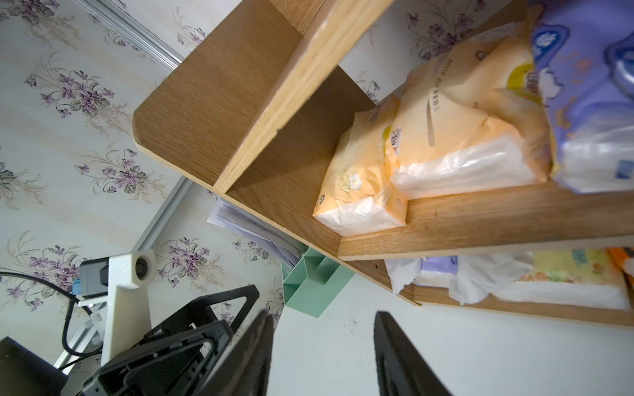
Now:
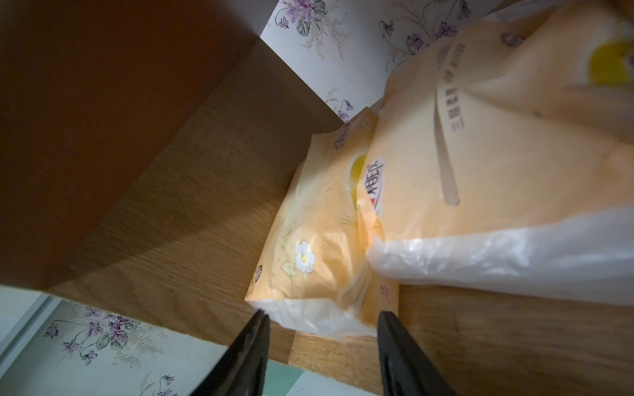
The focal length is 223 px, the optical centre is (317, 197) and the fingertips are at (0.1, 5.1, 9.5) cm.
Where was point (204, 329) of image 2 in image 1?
[292, 227]
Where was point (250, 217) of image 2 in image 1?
[312, 167]
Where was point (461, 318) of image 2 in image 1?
[438, 210]
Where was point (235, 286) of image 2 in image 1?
[306, 207]
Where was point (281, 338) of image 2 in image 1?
[333, 242]
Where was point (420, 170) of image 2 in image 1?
[416, 132]
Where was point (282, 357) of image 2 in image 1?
[334, 253]
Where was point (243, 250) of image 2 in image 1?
[309, 188]
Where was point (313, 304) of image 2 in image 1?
[361, 202]
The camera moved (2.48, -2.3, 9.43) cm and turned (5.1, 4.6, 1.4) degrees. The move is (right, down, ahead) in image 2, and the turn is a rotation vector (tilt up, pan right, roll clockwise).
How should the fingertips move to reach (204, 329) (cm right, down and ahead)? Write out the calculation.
Match in image 1: (292, 227)
Lens distortion: small
Corrected for the turn = (292, 227) rotated by (-5.1, -4.6, -1.4) degrees = (274, 249)
Parallax in y = 249 − 329 = -80 px
Pixels from centre = 249 − 197 = 52 px
Depth = (focal length × move down − pixels from centre × move ahead) ÷ parallax = (223 × (-2.3) − 52 × 9.43) ÷ (-80) = (-512.9 − 490.36) ÷ (-80) = -1003.26 ÷ (-80) = 12.5 cm
Right of the camera ≈ -6.4 cm
Down from the camera ≈ 7.0 cm
Offset = (right, down, depth) − fingertips = (-6.4, 7.0, 12.5) − (0.1, 5.1, 9.5) = (-6.5, 1.9, 3.0) cm
Would the fingertips close on that exact spot? no
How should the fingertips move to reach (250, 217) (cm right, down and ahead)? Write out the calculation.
Match in image 1: (312, 167)
Lens distortion: small
Corrected for the turn = (312, 167) rotated by (-5.1, -4.6, -1.4) degrees = (294, 187)
Parallax in x = 294 − 250 = 44 px
Pixels from centre = 294 − 317 = -23 px
Depth = (focal length × move right − pixels from centre × move ahead) ÷ parallax = (223 × 2.48 − (-23) × 9.43) ÷ 44 = (553.04 − (-216.89)) ÷ 44 = 769.93 ÷ 44 = 17.5 cm
Right of the camera = (x − centre x) × depth ÷ focal length = (250 − 317) × 17.5 ÷ 223 = -5.3 cm
Down from the camera = (y − centre y) × depth ÷ focal length = (217 − 197) × 17.5 ÷ 223 = 1.6 cm
Offset = (right, down, depth) − fingertips = (-5.3, 1.6, 17.5) − (0.1, 5.1, 9.5) = (-5.4, -3.5, 8.0) cm
Would the fingertips close on that exact spot? no
